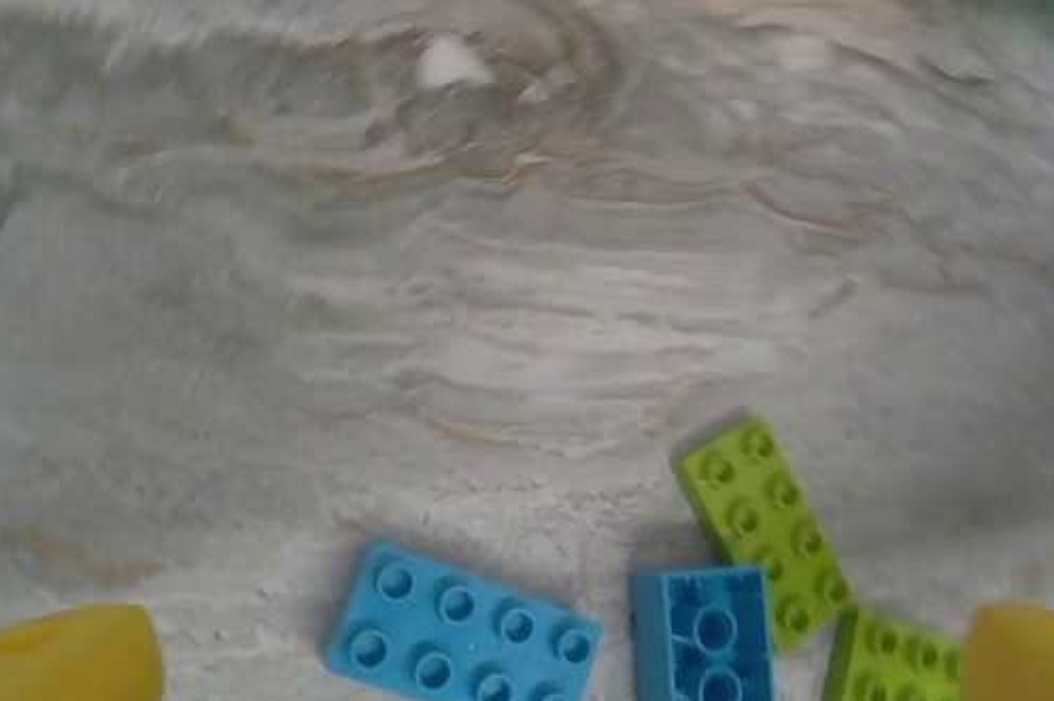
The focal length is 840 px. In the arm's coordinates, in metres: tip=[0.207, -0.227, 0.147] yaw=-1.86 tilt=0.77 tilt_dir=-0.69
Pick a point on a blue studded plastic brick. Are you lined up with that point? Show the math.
Blue studded plastic brick: at (430, 634)
Spot straight below the gripper: (384, 600)
Error right in the picture: about 0.012 m
Error up in the picture: about -0.008 m
Picture right, in the arm's axes = (cos(yaw), sin(yaw)) = (cos(-1.86), sin(-1.86)) = (-0.285, -0.958)
Picture up, in the arm's axes = (-sin(yaw), cos(yaw)) = (0.958, -0.285)
Move = error right * picture right + error up * picture up = 0.012 * (-0.285, -0.958) + (-0.008) * (0.958, -0.285) = (-0.011, -0.009) m
Target = tip + move = (0.207, -0.227) + (-0.011, -0.009) = (0.196, -0.236) m
Distance to move = sqrt((-0.011)^2 + (-0.009)^2) = 0.014 m
Lined up (within 0.02 m)? 0.014 < 0.02, so yes
